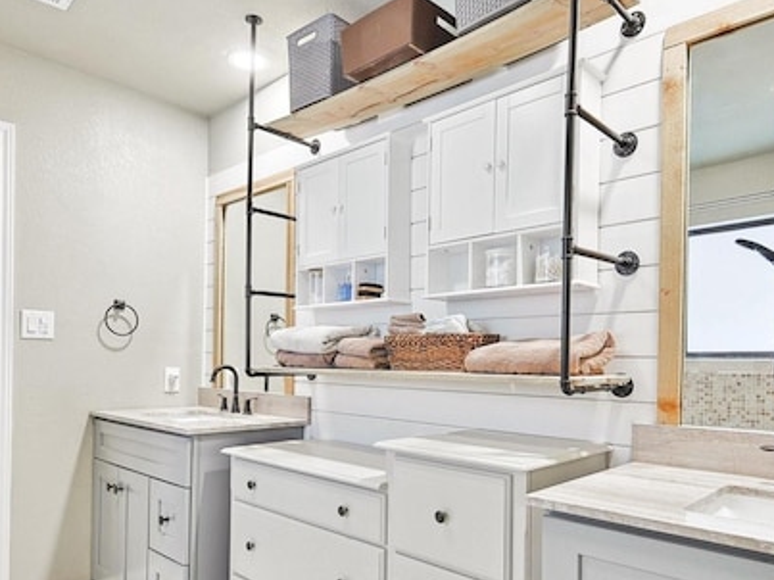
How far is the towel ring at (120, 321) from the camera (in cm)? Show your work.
Endpoints: (100, 320), (139, 320)
True span ≈ 20.0 cm
Span in the image = 139 - 100 = 39 px
Focal length ≈ 600 px
Depth = focal length × true span / span in the image = 600 × 20.0 / 39 = 307.7 cm
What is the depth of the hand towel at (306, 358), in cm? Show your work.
Endpoints: (276, 358), (334, 360)
True span ≈ 22.5 cm
Span in the image = √((334 - 276)² + (360 - 358)²) = 58 px
Depth = focal length × true span / span in the image = 600 × 22.5 / 58 = 232.8 cm
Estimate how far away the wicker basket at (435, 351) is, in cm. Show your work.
Endpoints: (386, 342), (499, 340)
True span ≈ 36.6 cm
Span in the image = √((499 - 386)² + (342 - 340)²) = 113 px
Depth = focal length × true span / span in the image = 600 × 36.6 / 113 = 194.3 cm
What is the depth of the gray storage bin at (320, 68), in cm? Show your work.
Endpoints: (320, 16), (319, 102)
True span ≈ 33.0 cm
Span in the image = √((320 - 319)² + (102 - 16)²) = 86 px
Depth = focal length × true span / span in the image = 600 × 33.0 / 86 = 230.2 cm
